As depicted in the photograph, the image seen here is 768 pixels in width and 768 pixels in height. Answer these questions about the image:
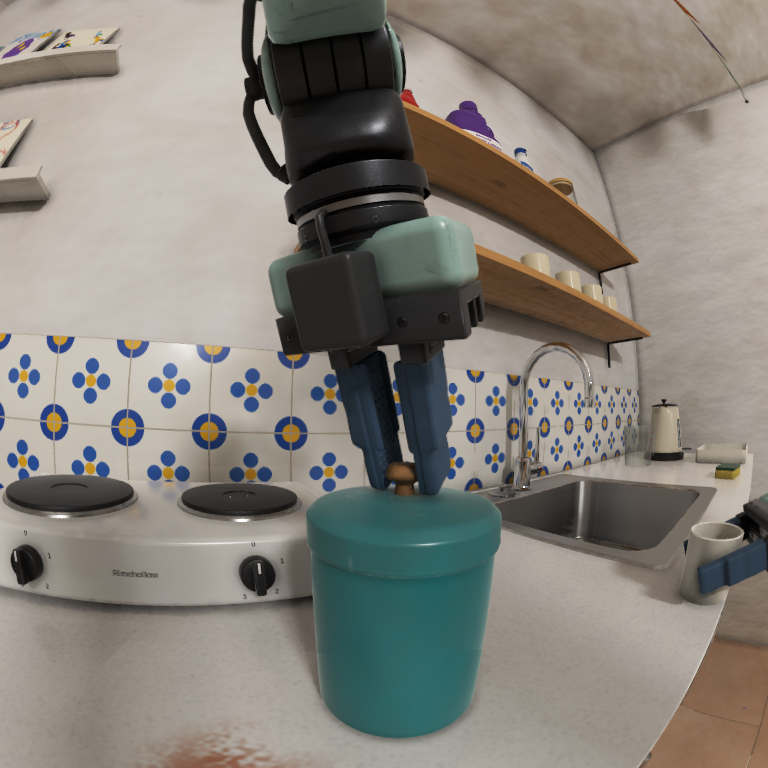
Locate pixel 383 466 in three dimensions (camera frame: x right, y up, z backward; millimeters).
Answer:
(0, -46, -189)

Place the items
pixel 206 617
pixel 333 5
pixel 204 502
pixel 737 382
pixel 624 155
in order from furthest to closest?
pixel 624 155 > pixel 737 382 > pixel 204 502 > pixel 206 617 > pixel 333 5

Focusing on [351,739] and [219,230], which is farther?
[219,230]

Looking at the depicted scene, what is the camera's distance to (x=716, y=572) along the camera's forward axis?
17.3 cm

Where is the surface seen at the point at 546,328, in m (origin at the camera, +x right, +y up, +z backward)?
(0.519, 0.177, -1.013)

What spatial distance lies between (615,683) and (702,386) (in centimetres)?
162.6

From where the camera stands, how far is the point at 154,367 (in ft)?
1.640

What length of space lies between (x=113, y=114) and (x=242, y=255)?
0.516 m

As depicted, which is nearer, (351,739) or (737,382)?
(351,739)

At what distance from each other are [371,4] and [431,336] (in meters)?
0.145

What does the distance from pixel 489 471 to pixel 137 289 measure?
0.884 metres

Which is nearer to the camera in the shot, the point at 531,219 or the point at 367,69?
the point at 367,69

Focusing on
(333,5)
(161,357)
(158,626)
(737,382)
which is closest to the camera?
(333,5)

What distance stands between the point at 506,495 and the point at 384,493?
0.634m

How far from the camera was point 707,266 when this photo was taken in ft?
3.440

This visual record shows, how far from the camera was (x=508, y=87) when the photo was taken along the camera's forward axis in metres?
1.154

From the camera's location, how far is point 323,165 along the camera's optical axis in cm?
12.4

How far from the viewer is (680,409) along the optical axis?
1.202 meters

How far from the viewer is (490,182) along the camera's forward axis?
0.795 m

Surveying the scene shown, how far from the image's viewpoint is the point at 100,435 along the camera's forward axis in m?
0.443

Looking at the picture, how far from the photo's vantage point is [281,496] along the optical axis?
1.329 ft

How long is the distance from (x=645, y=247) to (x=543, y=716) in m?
1.985

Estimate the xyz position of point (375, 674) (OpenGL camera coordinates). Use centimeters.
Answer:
(-0.4, -14.4, -12.9)
